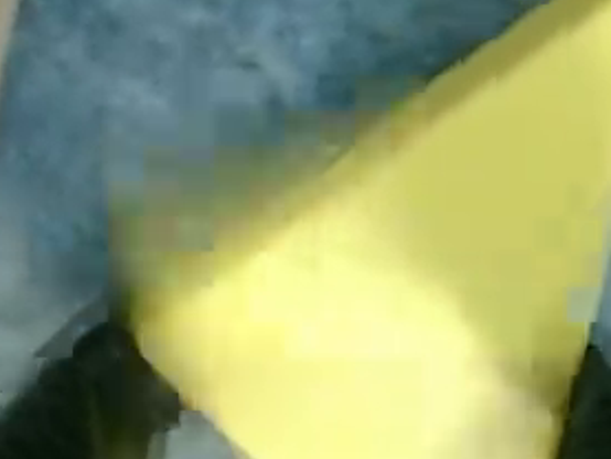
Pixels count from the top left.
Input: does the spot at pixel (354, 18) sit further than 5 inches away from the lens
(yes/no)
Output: no
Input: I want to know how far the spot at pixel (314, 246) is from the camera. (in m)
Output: 0.106 meters
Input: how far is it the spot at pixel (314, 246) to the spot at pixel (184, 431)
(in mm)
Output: 37 millimeters
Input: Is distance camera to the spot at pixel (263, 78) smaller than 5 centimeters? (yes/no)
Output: no
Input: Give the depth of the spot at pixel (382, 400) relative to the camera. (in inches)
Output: 4.6 inches
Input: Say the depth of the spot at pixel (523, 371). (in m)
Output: 0.112 meters
